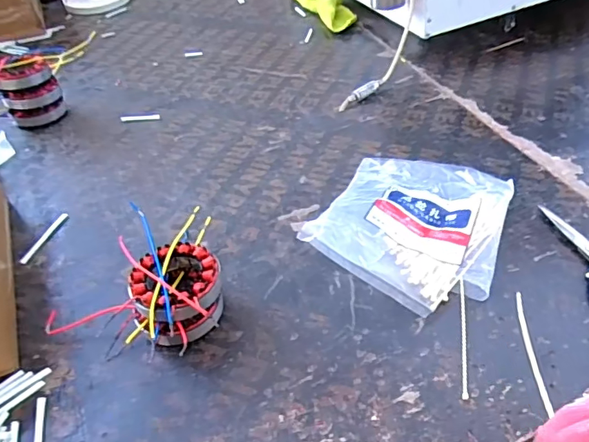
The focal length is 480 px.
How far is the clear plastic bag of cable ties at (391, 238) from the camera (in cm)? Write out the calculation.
Opposite edges: (295, 234), (501, 234)
Actual size ≈ 24.2 cm
Size in pixels = 501 - 295 = 206 px
Distance = focal length * actual size / size in pixels = 480 * 24.2 / 206 = 56.4 cm
